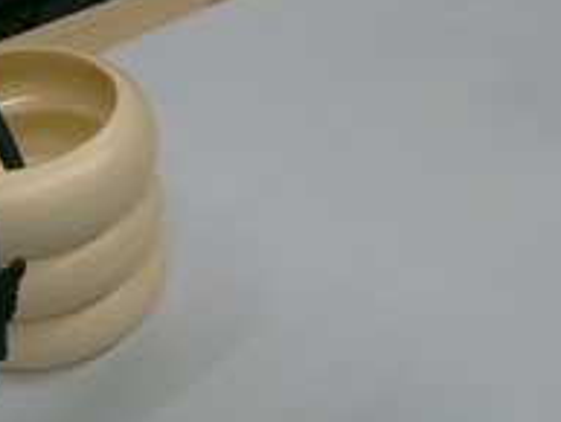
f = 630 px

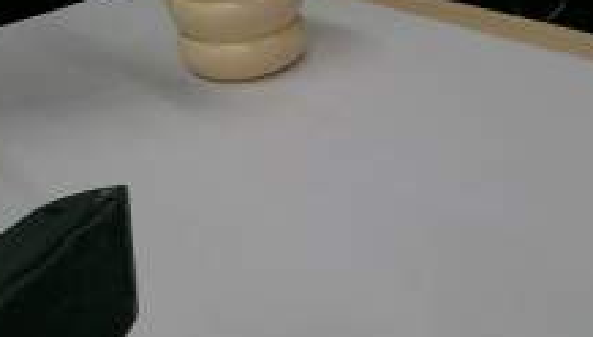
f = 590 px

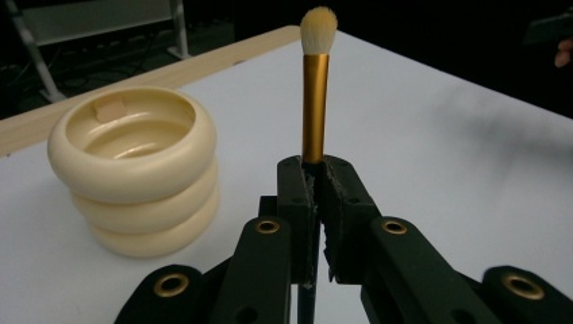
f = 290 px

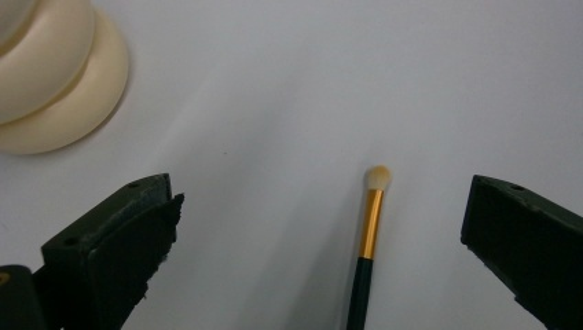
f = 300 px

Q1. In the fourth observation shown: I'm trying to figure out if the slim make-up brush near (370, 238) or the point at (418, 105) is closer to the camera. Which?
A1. The slim make-up brush near (370, 238).

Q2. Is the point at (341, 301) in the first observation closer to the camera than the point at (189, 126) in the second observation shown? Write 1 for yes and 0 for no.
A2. 1

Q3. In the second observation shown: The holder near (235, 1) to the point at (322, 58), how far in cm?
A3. 9.0 cm.

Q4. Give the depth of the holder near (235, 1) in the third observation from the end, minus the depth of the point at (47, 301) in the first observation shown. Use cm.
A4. 20.1 cm.

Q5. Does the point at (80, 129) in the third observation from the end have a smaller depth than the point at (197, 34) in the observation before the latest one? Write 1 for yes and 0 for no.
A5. 1

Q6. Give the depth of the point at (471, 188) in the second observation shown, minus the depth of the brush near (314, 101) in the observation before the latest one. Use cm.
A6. 22.5 cm.

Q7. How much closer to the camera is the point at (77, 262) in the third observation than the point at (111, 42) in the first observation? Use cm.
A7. 26.6 cm.

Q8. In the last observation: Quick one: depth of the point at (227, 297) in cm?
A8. 15.1 cm.

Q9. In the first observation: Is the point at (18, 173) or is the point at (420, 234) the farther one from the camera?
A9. The point at (420, 234).

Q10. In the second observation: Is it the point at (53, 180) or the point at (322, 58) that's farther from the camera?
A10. The point at (322, 58).

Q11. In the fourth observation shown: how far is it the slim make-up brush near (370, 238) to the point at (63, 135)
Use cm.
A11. 17.5 cm.

